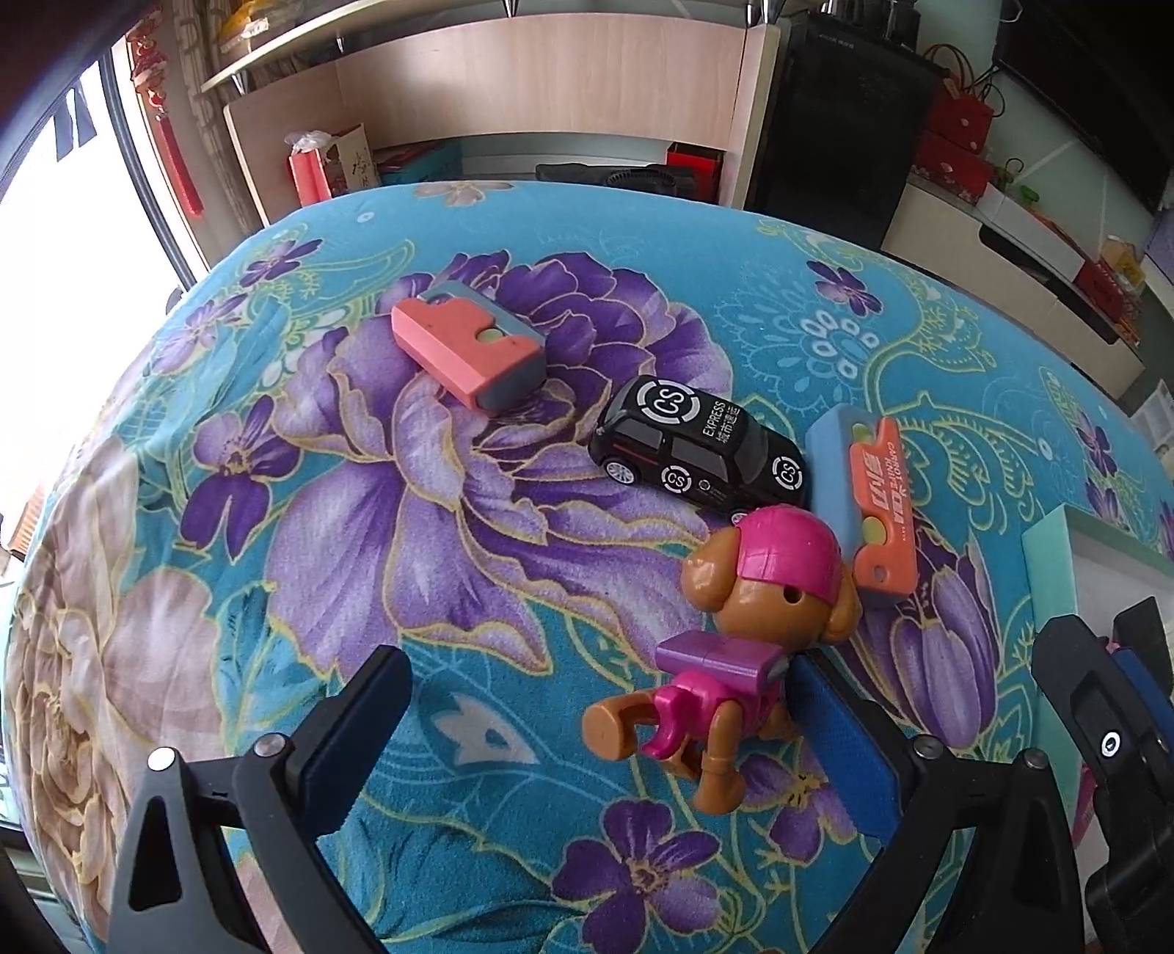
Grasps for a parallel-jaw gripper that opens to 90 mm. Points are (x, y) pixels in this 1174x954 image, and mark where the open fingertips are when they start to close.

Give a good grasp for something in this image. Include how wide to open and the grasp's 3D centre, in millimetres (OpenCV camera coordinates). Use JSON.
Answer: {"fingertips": [[404, 384], [523, 307]], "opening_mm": 61, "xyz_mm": [-52, -70, 166]}

